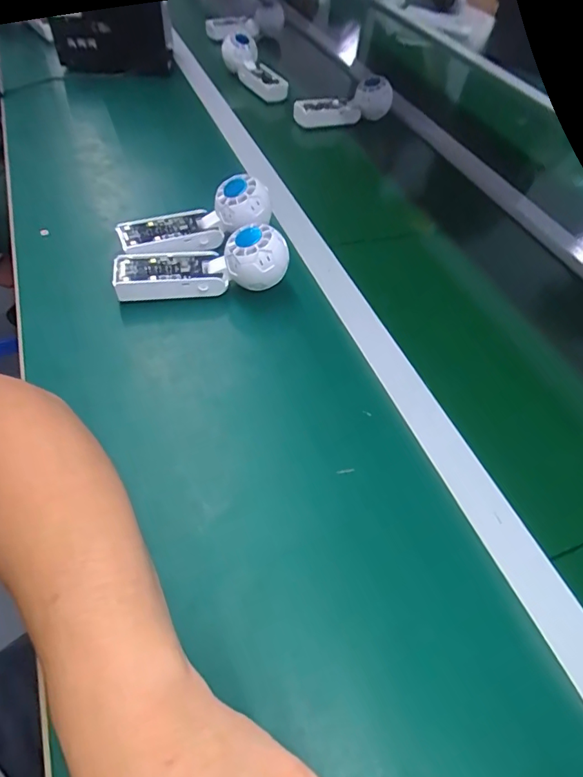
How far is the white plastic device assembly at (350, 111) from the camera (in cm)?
80.0
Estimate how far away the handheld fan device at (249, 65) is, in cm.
86.0
